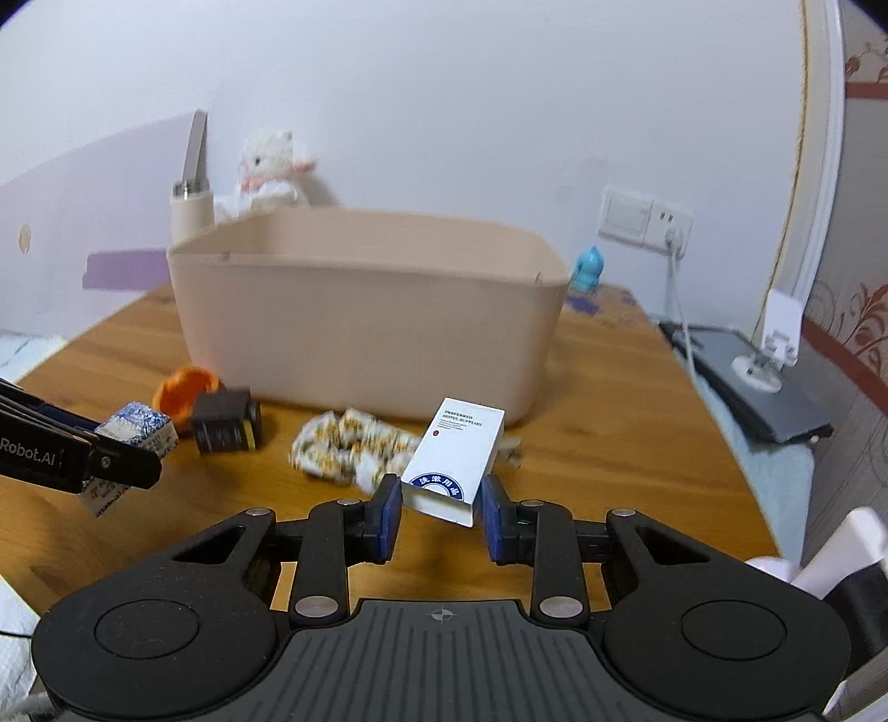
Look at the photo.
Tell me the width of the white box @ x=442, y=477 in the real world. [centimetres] -> Roughly 2.7 cm.
